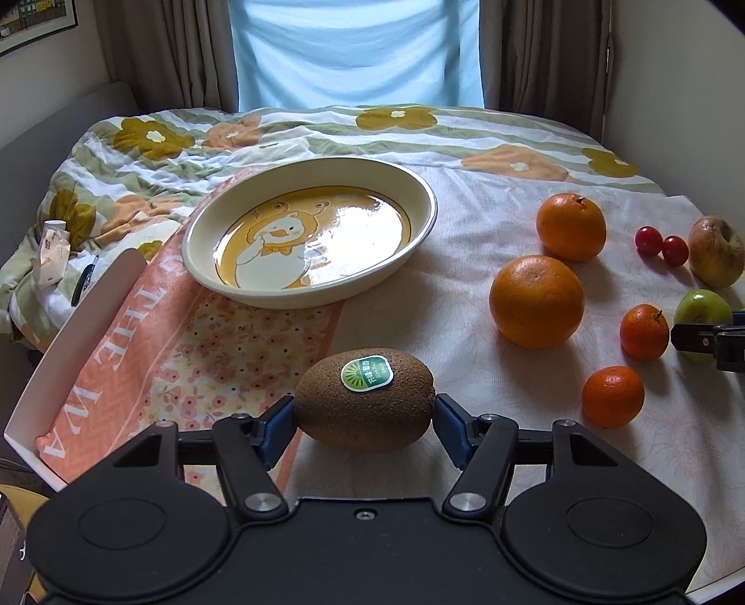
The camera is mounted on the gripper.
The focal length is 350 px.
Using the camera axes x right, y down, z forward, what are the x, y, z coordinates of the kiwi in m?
(0.006, 0.035, 0.126)
